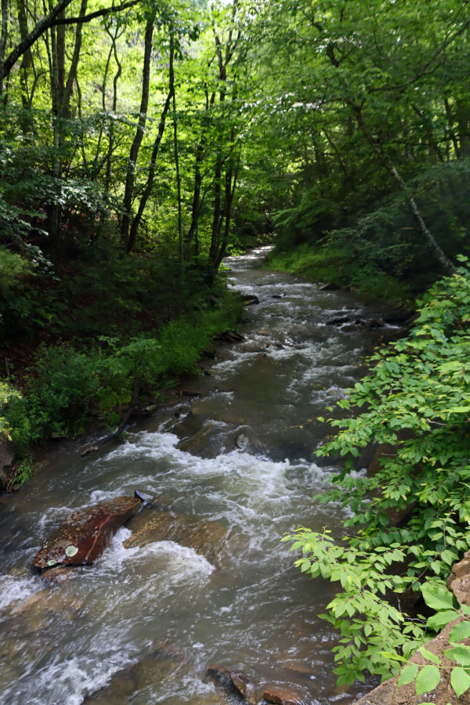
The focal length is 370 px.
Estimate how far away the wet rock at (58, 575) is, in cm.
432.0
